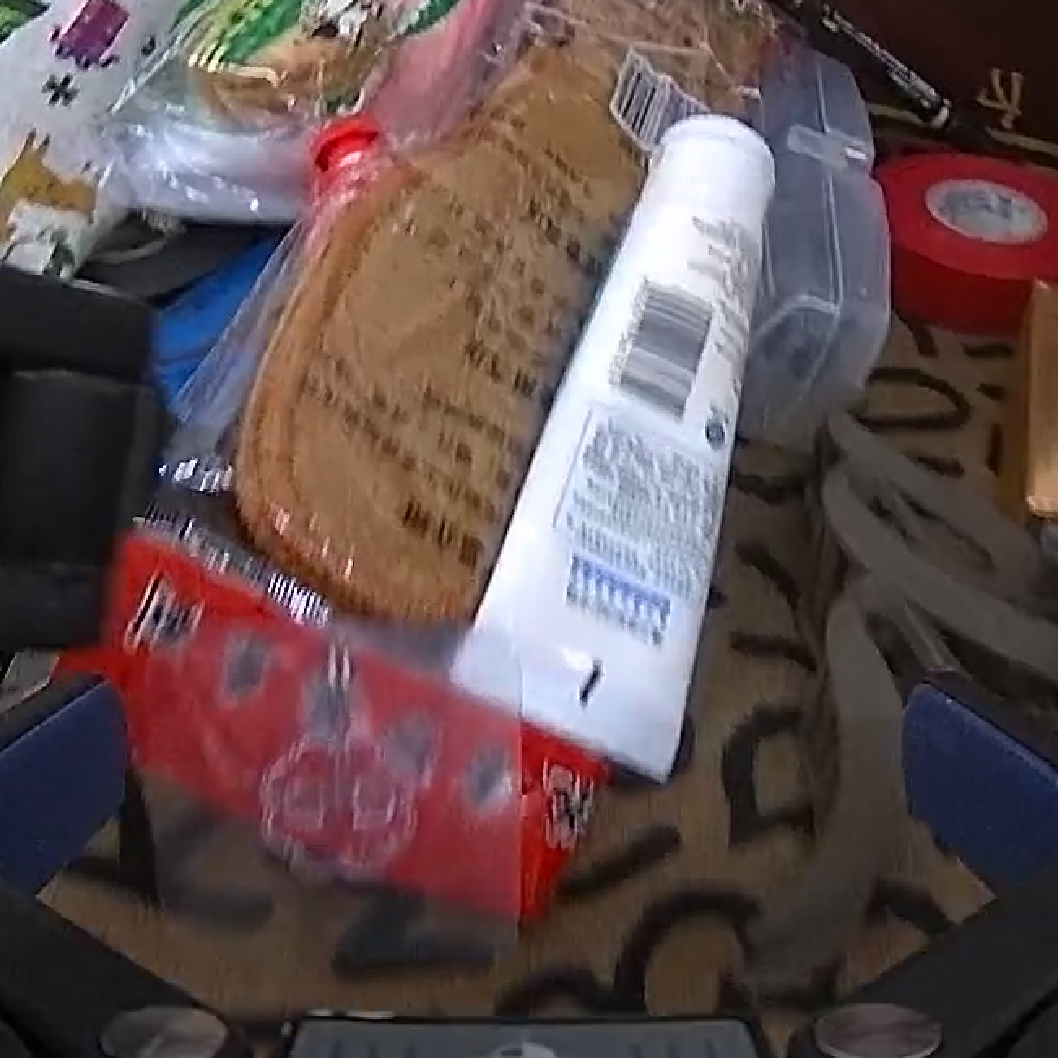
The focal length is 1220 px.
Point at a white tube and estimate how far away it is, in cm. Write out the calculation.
Position in the image: (629, 428)
Opposite edges: (546, 418), (731, 455)
Apparent size = sqrt((731 - 546)^2 + (455 - 418)^2) = 189 px
Physical size: about 3.7 cm
Depth = focal length * physical size / apparent size = 1220 * 3.7 / 189 = 23.9 cm
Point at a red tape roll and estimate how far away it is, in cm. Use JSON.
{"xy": [985, 234], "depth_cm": 31.8}
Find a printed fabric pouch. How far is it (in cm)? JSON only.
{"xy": [0, 101], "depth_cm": 28.2}
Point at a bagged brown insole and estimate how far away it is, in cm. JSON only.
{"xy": [441, 312], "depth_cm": 23.0}
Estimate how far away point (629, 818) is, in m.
0.199
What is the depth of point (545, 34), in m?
0.283
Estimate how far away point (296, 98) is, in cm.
27.3
